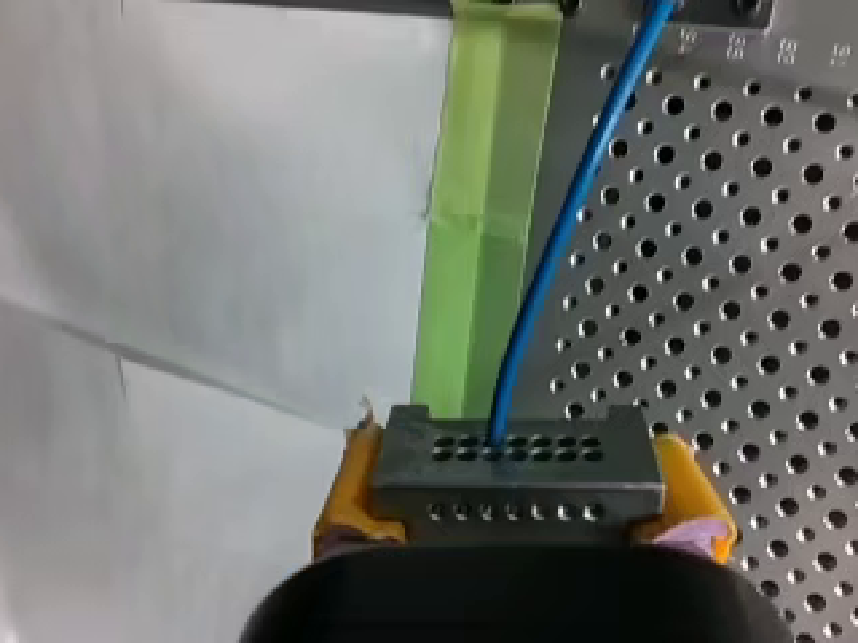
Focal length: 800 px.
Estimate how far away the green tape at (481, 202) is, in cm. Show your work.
True size ≈ 5.0 cm
Edges: (427, 201), (528, 214)
Size in the image = √((528 - 427)² + (214 - 201)²) = 102 px
Depth = focal length · true size / size in the image = 800 · 5.0 / 102 = 39.2 cm
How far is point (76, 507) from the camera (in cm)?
51.7
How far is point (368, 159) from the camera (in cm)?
39.2
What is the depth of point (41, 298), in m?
0.492
